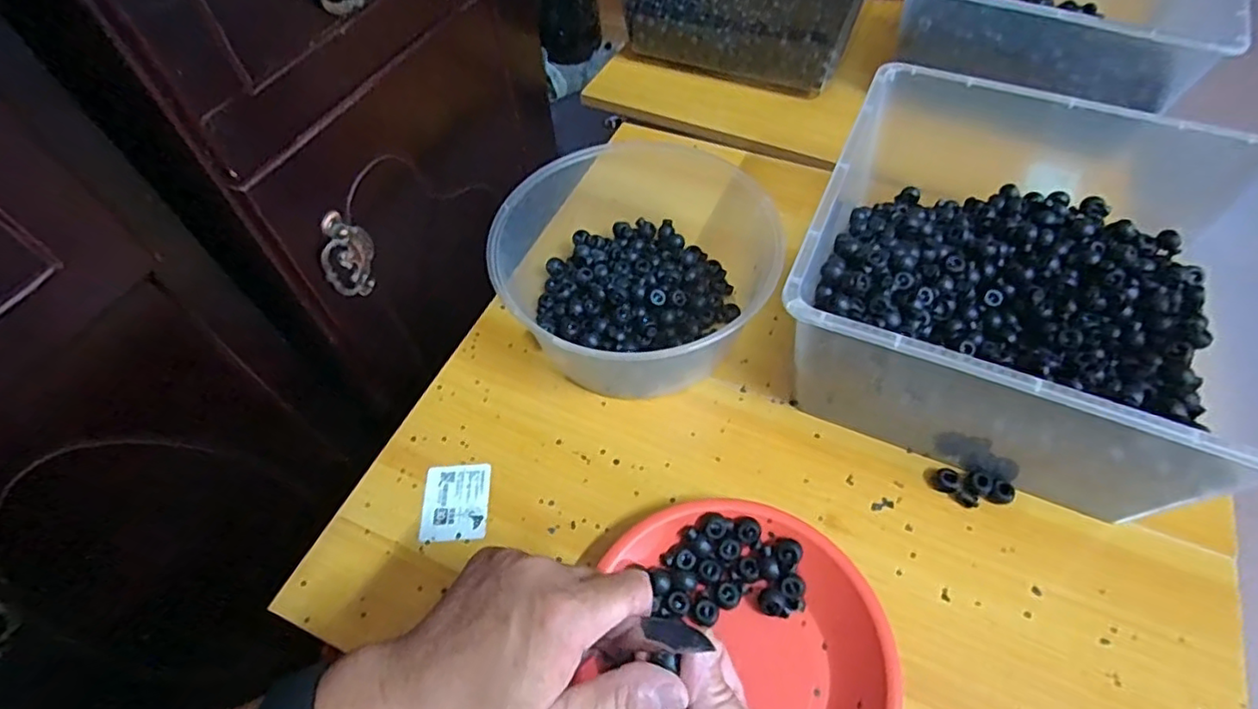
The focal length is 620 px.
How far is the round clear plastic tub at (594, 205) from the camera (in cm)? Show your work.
Edges: (486, 265), (784, 265)
True size ≈ 26.5 cm
Apparent size = 784 − 486 = 298 px
Depth = focal length × true size / apparent size = 620 × 26.5 / 298 = 55.1 cm
